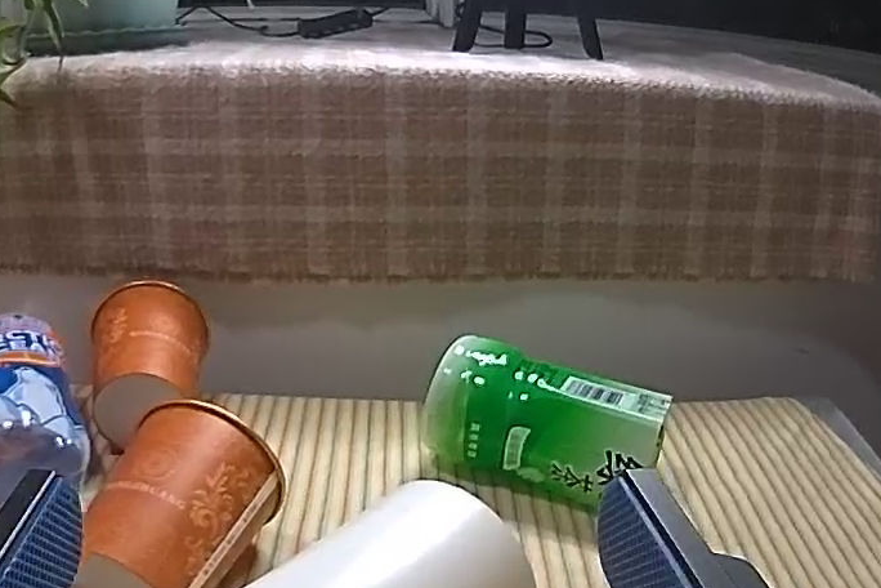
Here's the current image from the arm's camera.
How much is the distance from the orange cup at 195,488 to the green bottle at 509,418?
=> Measured in 3D, the distance from the orange cup at 195,488 to the green bottle at 509,418 is 6.1 inches.
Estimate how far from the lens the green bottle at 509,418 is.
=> The distance between the lens and the green bottle at 509,418 is 14.4 inches.
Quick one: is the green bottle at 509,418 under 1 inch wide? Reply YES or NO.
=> NO.
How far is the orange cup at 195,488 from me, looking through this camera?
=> The camera is separated from the orange cup at 195,488 by 11.4 inches.
